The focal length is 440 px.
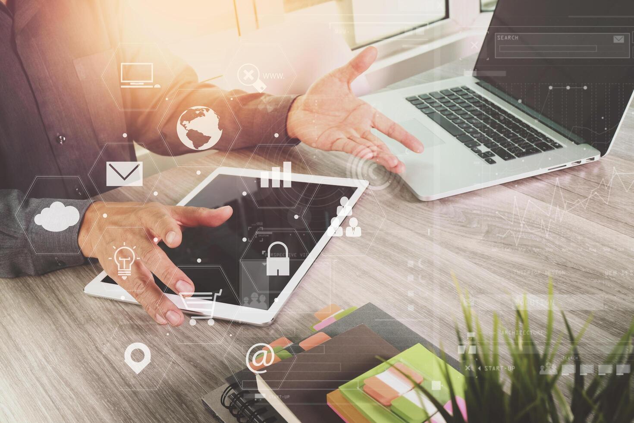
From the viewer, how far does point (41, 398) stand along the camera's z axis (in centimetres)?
43

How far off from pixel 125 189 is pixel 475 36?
46 centimetres

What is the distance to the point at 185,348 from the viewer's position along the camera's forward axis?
0.46 meters

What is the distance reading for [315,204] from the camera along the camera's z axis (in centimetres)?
51

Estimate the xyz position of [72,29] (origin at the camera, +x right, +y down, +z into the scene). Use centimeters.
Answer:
(-29, -22, 53)

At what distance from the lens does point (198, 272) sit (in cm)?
48

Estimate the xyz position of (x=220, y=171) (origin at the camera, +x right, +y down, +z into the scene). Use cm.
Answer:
(-12, -5, 56)

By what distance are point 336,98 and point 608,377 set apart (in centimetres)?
40

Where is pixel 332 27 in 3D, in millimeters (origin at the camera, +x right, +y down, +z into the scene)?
(18, -213, 512)

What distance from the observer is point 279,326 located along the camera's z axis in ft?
1.55

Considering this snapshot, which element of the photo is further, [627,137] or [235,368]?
[627,137]

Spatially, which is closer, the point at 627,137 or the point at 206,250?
the point at 206,250

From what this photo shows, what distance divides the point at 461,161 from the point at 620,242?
19 centimetres

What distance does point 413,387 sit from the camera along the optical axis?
34cm

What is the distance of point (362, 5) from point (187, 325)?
15.8 inches

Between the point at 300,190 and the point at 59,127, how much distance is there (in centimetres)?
33

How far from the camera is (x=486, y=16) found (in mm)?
588

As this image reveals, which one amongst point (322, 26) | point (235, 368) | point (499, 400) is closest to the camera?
point (499, 400)

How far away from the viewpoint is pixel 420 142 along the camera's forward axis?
21.9 inches

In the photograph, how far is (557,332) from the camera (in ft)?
1.42

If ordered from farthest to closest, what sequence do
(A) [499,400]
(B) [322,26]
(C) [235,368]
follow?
(B) [322,26] > (C) [235,368] > (A) [499,400]

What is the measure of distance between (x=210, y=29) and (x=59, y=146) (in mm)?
250
